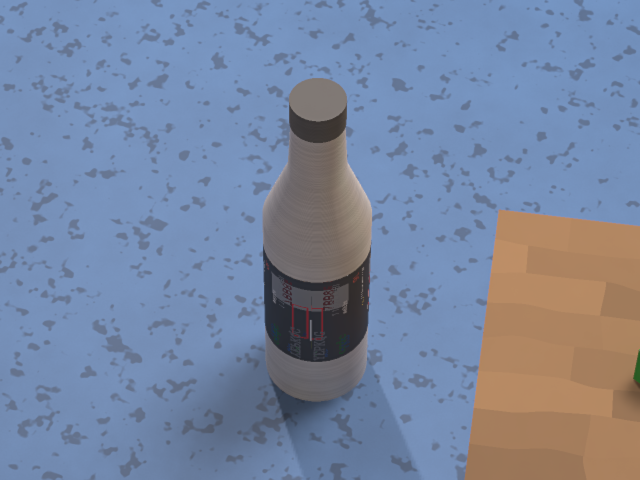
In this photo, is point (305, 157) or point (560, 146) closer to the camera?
point (305, 157)

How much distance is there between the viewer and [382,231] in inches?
55.42

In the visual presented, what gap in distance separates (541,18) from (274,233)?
1.221ft

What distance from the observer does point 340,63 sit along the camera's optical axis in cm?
149.5

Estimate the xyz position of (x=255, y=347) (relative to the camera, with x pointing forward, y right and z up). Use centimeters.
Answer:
(135.2, -3.8, -6.4)

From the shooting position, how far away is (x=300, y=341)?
50.55 inches

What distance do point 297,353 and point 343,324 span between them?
0.119 feet

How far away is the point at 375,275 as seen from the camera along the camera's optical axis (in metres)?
1.386

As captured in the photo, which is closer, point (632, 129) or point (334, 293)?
point (334, 293)

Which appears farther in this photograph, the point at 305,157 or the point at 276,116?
the point at 276,116

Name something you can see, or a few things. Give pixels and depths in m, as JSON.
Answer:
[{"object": "bottle", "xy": [316, 253], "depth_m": 1.219}]

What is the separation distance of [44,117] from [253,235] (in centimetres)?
16.7

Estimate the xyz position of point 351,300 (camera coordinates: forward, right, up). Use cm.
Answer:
(126.3, 1.8, -3.4)

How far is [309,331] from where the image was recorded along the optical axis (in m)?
1.274

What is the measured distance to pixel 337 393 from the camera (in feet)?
4.353

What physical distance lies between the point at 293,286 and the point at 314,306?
0.062 feet

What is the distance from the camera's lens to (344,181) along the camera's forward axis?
120.4cm

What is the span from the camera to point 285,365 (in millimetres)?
1310
